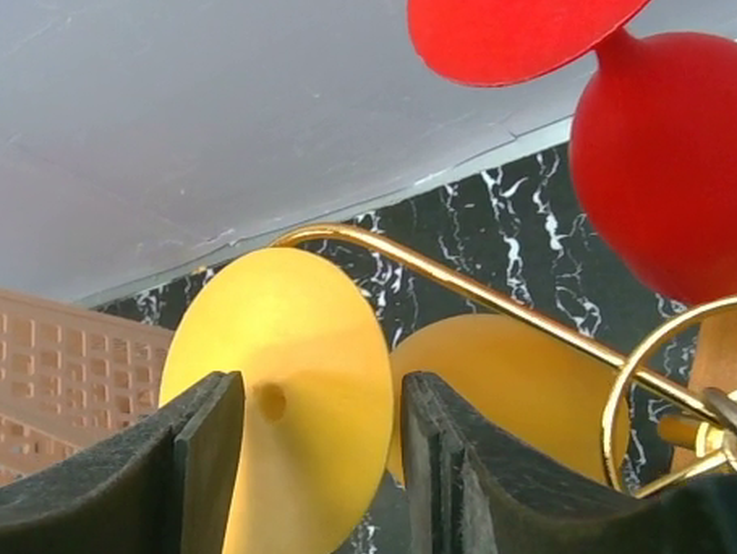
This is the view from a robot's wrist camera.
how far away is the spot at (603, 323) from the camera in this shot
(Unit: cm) 44.8 cm
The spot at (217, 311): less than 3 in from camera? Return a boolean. False
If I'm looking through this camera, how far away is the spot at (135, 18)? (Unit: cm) 41.7 cm
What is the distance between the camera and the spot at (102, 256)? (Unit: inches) 29.6 in
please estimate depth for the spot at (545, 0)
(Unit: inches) 5.7 in
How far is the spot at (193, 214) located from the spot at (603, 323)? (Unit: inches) 16.4 in
